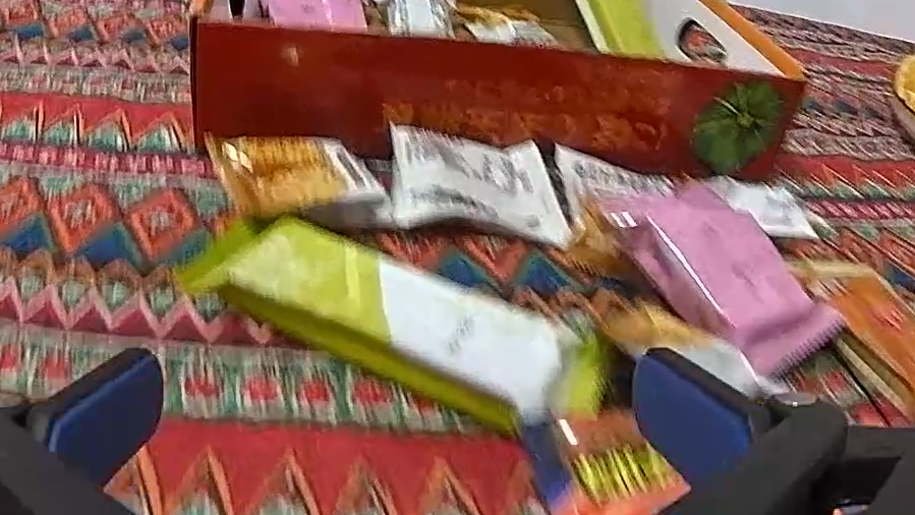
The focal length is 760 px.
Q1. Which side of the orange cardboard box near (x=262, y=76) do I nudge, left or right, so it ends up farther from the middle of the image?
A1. right

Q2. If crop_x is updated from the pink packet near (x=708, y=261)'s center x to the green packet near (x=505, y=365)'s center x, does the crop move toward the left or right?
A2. left

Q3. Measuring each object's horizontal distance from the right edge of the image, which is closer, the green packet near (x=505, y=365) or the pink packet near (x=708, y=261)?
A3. the pink packet

